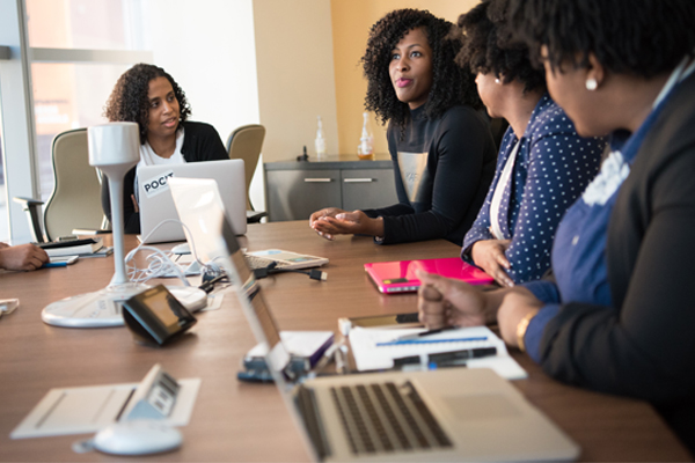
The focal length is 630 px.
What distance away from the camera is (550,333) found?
0.88 metres

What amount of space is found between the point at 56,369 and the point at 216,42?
3.86m

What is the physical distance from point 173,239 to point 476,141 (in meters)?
1.12

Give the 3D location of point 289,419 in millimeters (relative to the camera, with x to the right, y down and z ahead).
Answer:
(-74, 239, 799)

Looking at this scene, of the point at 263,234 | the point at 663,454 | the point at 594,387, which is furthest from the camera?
the point at 263,234

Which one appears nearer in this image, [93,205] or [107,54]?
[93,205]

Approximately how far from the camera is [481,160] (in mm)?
2146

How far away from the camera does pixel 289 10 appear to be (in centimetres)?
452

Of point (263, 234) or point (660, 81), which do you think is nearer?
point (660, 81)

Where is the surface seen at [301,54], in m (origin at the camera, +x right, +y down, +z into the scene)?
(-0.34, -1.30, 4.62)

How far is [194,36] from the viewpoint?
15.2 feet

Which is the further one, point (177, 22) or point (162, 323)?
point (177, 22)

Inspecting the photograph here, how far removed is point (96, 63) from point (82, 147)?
162 centimetres

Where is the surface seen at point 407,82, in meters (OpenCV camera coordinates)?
(0.22, -0.55, 2.33)

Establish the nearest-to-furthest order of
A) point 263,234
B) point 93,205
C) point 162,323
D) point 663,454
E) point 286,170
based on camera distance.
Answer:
point 663,454
point 162,323
point 263,234
point 93,205
point 286,170

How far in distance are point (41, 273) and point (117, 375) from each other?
991mm

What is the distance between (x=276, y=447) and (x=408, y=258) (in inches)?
41.9

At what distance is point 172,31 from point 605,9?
4.40 metres

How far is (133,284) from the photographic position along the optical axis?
139 cm

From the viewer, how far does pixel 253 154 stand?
3.96 m

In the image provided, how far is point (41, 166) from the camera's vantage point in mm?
4594

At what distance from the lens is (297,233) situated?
2.33 metres

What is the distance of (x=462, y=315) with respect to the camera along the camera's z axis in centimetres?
111
